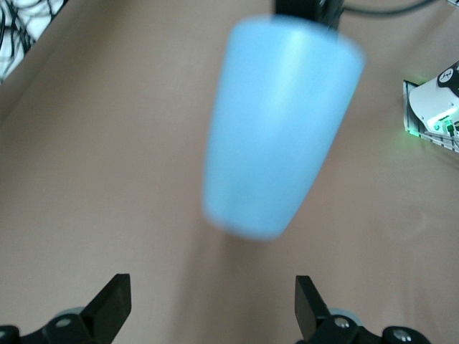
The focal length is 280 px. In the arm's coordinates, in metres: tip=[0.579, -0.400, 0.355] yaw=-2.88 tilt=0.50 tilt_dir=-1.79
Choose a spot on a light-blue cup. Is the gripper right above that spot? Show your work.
Light-blue cup: at (290, 72)
Where the gripper would land: (178, 279)
Error right in the picture ~ 0.051 m
Error up in the picture ~ 0.139 m
Picture right, in the arm's axes = (cos(yaw), sin(yaw)) = (cos(-2.88), sin(-2.88)) = (-0.966, -0.259)
Picture up, in the arm's axes = (-sin(yaw), cos(yaw)) = (0.259, -0.966)
Move = error right * picture right + error up * picture up = 0.051 * (-0.966, -0.259) + 0.139 * (0.259, -0.966) = (-0.013, -0.147) m
Target = tip + move = (0.579, -0.400) + (-0.013, -0.147) = (0.566, -0.547) m
Length of the move = sqrt((-0.013)**2 + (-0.147)**2) = 0.148 m
Lined up (within 0.02 m)? 0.148 >= 0.02, so no
